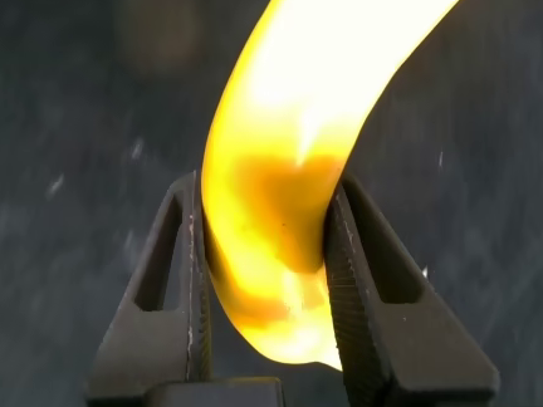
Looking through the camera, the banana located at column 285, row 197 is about 3.7in away.
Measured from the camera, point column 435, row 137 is 9.8in away.
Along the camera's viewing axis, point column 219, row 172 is 3.6in out.
